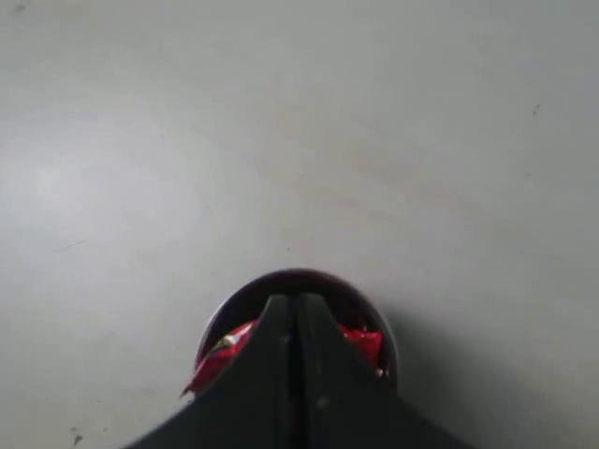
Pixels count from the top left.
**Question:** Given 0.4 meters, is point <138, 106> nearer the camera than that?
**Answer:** yes

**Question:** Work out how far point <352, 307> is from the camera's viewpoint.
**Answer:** approximately 0.157 meters

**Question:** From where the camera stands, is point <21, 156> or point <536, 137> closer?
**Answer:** point <536, 137>

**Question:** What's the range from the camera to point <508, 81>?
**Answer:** approximately 0.246 meters

